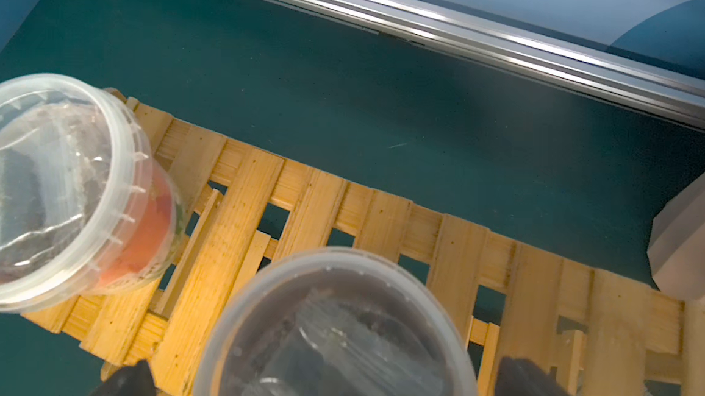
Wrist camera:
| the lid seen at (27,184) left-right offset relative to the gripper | left 9 centimeters |
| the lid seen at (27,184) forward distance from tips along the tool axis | 4 centimeters |
